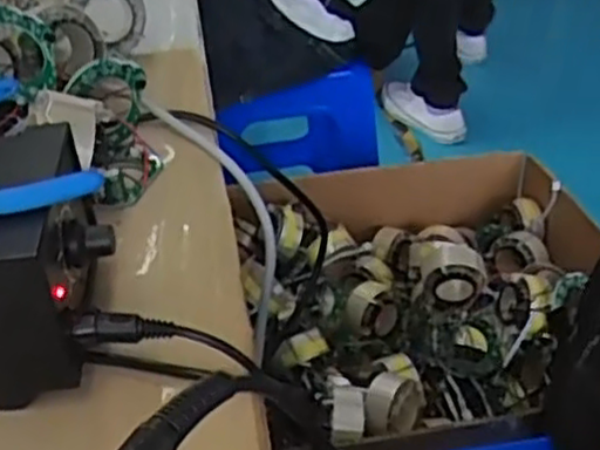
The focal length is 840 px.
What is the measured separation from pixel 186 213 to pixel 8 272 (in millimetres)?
192

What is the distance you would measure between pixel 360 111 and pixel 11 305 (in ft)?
3.582

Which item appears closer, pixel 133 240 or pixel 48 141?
pixel 48 141

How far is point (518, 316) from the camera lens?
939 millimetres

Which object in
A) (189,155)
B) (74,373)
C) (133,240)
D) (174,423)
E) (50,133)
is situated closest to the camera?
(174,423)

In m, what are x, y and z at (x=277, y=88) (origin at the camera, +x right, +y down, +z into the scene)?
(-0.035, -0.204, 1.247)

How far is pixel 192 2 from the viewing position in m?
0.805

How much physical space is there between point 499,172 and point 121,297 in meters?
0.810

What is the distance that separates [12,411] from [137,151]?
216 mm

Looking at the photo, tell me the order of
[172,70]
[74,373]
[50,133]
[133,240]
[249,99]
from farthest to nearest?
1. [249,99]
2. [172,70]
3. [133,240]
4. [50,133]
5. [74,373]

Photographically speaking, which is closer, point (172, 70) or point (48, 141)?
point (48, 141)

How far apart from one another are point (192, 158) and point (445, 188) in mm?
672

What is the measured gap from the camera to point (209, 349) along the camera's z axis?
39.1 cm

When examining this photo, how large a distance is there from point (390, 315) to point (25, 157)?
0.668 m

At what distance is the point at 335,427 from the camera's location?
2.605ft

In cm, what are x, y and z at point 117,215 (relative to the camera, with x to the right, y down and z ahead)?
(-11.2, -0.6, 50.4)

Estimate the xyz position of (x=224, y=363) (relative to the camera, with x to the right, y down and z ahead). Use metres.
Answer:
(-0.036, 0.065, 0.395)

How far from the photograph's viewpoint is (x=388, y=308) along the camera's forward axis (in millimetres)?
1005

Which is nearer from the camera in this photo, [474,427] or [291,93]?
[474,427]

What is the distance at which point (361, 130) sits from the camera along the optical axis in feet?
4.705

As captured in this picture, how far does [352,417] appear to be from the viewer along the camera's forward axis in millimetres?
793

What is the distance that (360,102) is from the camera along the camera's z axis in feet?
4.533

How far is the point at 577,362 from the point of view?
2.366 feet
